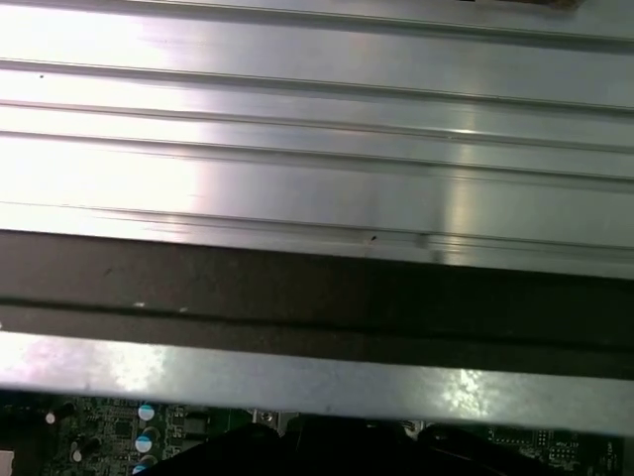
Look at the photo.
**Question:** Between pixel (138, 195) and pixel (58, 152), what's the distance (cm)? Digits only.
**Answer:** 4.8

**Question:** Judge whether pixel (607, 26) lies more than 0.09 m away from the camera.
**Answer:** yes

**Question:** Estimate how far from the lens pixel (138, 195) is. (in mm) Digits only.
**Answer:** 212

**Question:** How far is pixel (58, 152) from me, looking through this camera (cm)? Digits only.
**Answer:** 20.9

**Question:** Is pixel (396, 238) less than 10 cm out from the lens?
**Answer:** no

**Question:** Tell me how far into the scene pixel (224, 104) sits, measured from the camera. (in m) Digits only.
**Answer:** 0.210

